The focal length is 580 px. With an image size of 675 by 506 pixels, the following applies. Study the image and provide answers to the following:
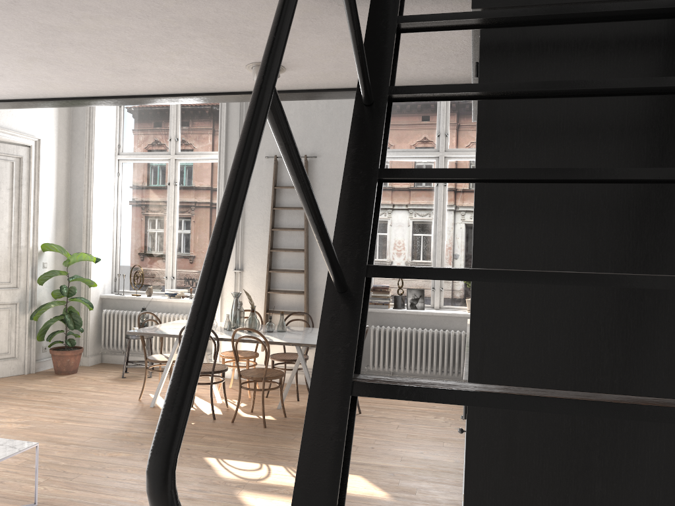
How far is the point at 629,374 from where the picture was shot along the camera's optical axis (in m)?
1.54

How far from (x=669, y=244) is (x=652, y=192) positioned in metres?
0.14

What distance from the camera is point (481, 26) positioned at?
153 cm

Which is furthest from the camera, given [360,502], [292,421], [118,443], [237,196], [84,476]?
[292,421]

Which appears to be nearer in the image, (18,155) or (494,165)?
(494,165)

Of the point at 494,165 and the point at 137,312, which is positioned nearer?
the point at 494,165

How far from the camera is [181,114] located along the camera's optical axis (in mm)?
8064

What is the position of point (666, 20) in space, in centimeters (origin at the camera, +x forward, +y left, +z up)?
(151, -85, 62)

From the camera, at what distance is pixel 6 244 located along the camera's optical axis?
7.02 m

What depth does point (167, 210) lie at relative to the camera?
8098 millimetres

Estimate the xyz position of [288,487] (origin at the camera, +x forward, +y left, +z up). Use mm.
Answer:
(4039, 339, -1584)

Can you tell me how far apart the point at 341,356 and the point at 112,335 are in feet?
24.4

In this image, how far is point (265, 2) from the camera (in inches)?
76.4

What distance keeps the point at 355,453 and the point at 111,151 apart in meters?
5.65

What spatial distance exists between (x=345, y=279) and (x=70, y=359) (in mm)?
7051

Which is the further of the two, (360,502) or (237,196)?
(360,502)

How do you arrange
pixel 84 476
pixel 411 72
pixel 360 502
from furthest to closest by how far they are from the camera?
pixel 84 476, pixel 360 502, pixel 411 72

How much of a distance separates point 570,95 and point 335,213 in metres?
5.70

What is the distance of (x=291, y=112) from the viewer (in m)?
7.17

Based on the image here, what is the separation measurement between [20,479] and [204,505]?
1371 mm

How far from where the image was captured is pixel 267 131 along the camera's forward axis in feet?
23.8

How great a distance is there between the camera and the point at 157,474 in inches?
19.3

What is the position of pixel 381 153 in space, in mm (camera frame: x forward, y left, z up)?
(1405, -105, 251)
